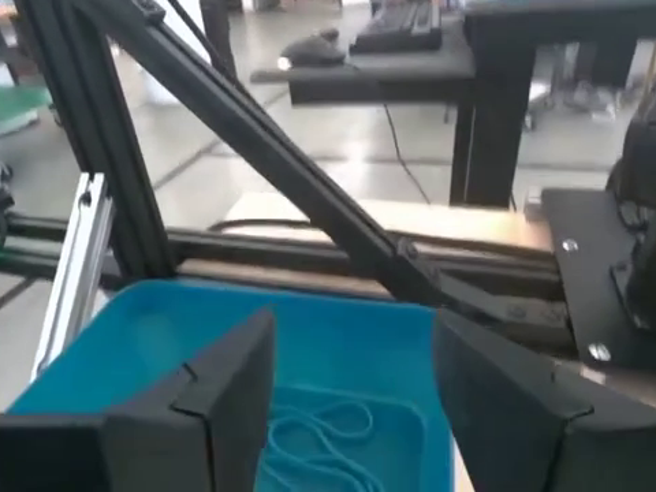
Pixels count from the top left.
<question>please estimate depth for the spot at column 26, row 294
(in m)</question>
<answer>1.743</answer>
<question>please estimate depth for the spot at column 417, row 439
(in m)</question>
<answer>0.231</answer>
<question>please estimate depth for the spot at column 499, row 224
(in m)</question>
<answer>0.392</answer>
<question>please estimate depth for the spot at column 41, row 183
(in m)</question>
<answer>2.616</answer>
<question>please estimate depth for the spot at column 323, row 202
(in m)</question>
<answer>0.254</answer>
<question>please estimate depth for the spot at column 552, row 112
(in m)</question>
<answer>3.004</answer>
